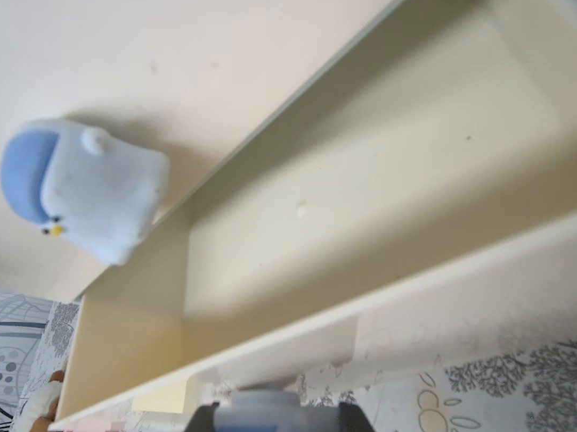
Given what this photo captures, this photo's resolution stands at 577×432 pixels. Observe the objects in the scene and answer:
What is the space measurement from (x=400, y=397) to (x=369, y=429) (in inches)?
3.02

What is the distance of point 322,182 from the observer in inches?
5.29

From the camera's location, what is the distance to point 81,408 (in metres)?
0.126

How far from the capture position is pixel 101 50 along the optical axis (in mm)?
67

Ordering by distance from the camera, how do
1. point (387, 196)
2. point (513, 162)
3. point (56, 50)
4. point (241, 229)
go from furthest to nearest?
point (241, 229), point (387, 196), point (513, 162), point (56, 50)

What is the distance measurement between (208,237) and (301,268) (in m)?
0.067

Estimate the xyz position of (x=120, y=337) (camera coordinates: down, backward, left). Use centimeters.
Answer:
(4.7, -14.7, 7.0)

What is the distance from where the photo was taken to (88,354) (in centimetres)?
13.5

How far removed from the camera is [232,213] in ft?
0.561

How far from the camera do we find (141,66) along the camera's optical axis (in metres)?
0.070

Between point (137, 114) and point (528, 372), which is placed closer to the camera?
point (137, 114)

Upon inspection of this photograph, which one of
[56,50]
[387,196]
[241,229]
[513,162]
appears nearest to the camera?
[56,50]

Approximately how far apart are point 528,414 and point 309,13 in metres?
0.134

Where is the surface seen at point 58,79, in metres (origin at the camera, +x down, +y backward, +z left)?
(-0.025, -0.070, 0.046)

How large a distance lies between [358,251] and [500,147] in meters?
0.048

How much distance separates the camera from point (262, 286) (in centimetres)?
14.3

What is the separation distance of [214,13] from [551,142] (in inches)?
3.25

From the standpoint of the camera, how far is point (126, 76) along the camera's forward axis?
2.80 inches

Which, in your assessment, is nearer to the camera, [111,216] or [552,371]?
[111,216]

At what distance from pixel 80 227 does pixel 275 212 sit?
0.085 meters

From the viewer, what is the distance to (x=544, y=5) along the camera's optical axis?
0.062m

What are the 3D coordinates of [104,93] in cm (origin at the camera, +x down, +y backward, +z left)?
(-2.3, -7.3, 3.8)

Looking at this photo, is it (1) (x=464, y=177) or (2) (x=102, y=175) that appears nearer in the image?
(2) (x=102, y=175)
